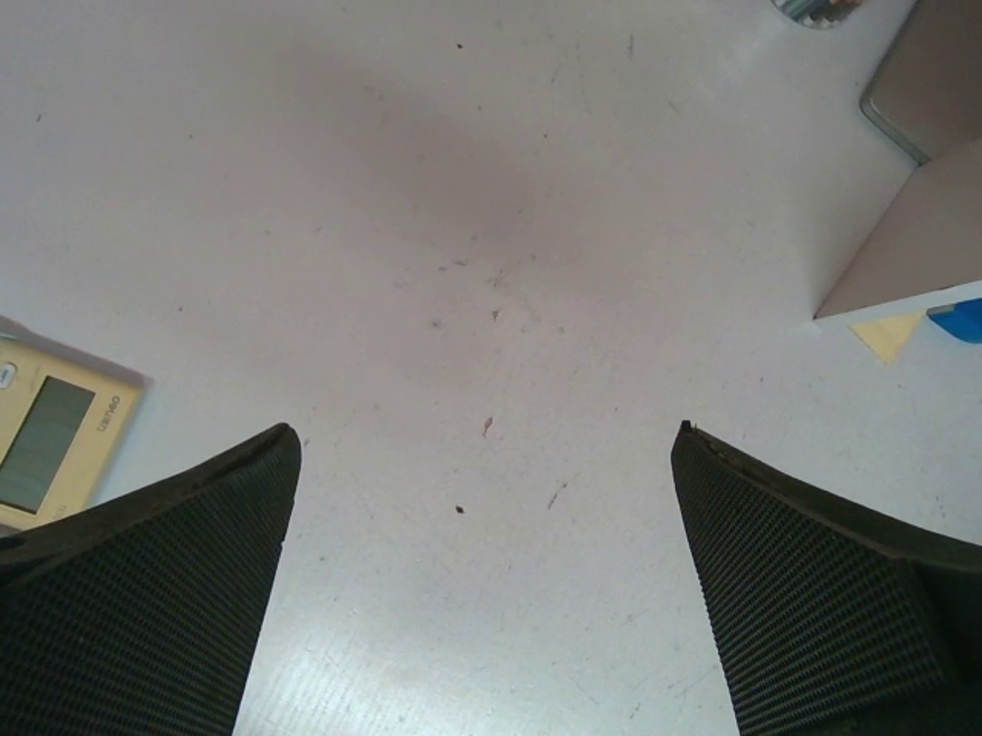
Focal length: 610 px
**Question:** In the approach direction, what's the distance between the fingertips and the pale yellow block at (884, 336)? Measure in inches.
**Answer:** 7.4 in

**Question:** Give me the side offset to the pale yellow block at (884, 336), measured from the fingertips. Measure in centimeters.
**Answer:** right 26.5 cm

